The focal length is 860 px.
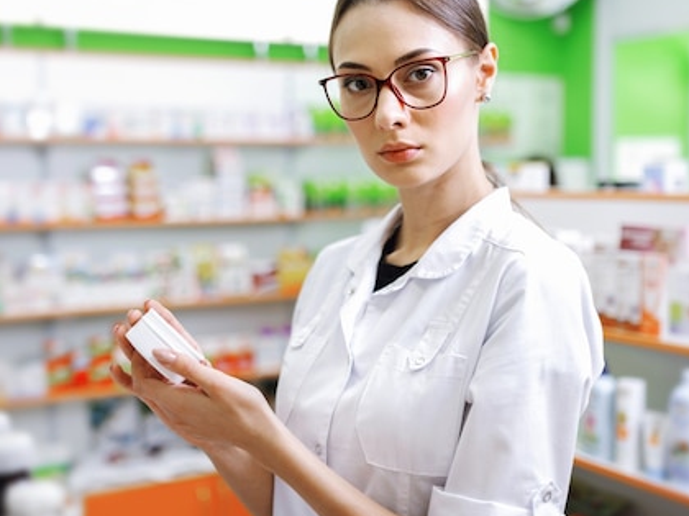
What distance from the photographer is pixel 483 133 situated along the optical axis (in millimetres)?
6131

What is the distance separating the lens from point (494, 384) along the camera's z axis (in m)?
1.05

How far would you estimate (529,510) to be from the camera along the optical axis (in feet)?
3.49

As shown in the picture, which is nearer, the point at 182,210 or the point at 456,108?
the point at 456,108

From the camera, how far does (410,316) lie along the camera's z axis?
1.21 m

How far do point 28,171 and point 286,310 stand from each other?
182 cm

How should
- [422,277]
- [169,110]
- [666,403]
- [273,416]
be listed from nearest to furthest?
1. [273,416]
2. [422,277]
3. [666,403]
4. [169,110]

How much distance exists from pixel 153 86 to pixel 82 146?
56 centimetres

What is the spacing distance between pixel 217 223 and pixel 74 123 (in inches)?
41.0

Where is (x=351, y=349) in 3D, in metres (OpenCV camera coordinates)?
(0.01, 0.13, 1.25)

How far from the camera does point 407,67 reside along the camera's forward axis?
3.59ft

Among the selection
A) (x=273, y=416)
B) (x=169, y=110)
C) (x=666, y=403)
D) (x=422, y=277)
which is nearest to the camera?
(x=273, y=416)

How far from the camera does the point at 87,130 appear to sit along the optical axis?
4801mm

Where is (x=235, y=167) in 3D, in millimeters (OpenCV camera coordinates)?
(-666, -551, 5255)

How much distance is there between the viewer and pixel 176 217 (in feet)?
16.5

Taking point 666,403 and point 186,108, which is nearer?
point 666,403

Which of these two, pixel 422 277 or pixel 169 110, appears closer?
pixel 422 277

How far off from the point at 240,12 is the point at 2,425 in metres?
4.71

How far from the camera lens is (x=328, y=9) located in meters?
1.45

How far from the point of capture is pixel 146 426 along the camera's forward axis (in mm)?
5162

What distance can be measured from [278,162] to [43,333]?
1787 mm

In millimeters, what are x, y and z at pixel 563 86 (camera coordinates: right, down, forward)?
(1707, -1343, 6705)

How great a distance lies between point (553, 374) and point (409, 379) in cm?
19
